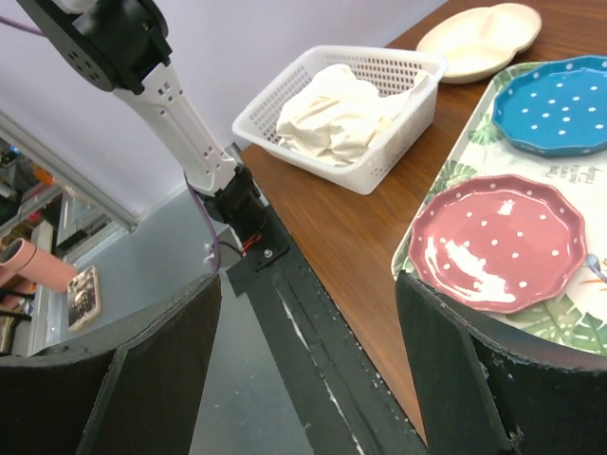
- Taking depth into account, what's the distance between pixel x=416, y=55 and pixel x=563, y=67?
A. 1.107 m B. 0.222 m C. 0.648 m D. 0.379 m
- B. 0.222 m
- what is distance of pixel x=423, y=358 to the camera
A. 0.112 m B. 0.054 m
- A. 0.112 m
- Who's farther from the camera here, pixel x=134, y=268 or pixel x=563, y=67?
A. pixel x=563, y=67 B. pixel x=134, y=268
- B. pixel x=134, y=268
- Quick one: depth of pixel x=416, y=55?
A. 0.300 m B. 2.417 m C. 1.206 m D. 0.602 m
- D. 0.602 m
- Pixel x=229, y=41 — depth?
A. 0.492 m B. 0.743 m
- B. 0.743 m
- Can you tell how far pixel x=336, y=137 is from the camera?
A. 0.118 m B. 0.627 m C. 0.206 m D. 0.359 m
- B. 0.627 m
